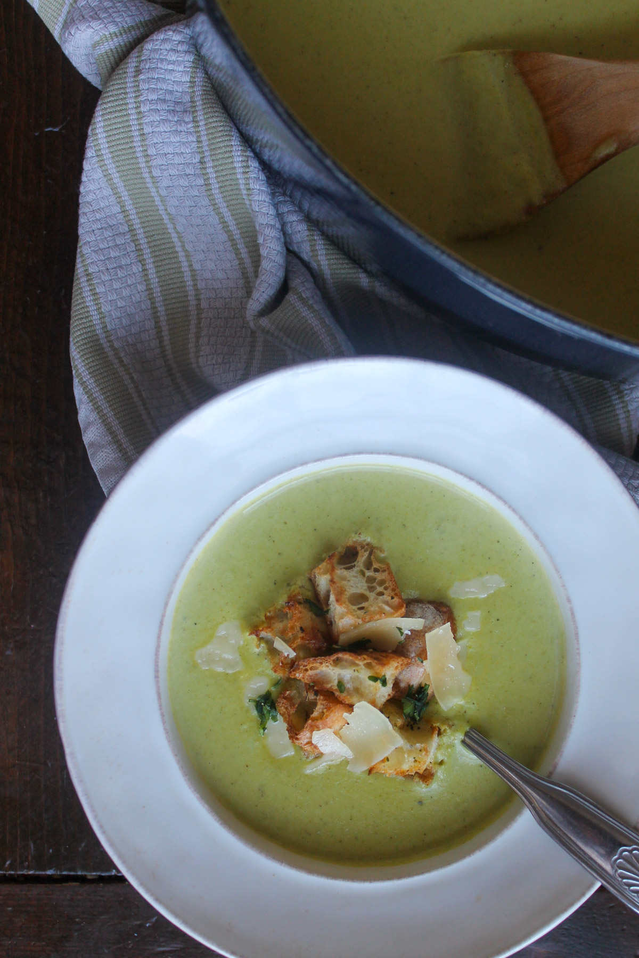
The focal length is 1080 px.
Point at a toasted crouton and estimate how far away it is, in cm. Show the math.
Pixel: (352, 675)
Opposite edges: (291, 672), (396, 676)
Span in pixels = √((396 - 291)² + (676 - 672)²) = 105 px
Real span ≈ 4.1 cm
Distance from the camera = focal length · real span / span in pixels = 1080 · 4.1 / 105 = 42.2 cm
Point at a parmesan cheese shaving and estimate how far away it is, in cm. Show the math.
Pixel: (445, 668)
Opposite edges: (439, 627), (451, 707)
Span in pixels = √((451 - 439)² + (707 - 627)²) = 81 px
Real span ≈ 3.2 cm
Distance from the camera = focal length · real span / span in pixels = 1080 · 3.2 / 81 = 42.7 cm
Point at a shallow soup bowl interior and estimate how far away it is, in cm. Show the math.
Pixel: (420, 860)
Opposite edges: (294, 866), (449, 469)
Span in pixels = √((449 - 294)² + (866 - 469)²) = 426 px
Real span ≈ 17.1 cm
Distance from the camera = focal length · real span / span in pixels = 1080 · 17.1 / 426 = 43.4 cm
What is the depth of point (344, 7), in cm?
44.9
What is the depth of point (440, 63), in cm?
45.0
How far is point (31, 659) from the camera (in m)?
0.48
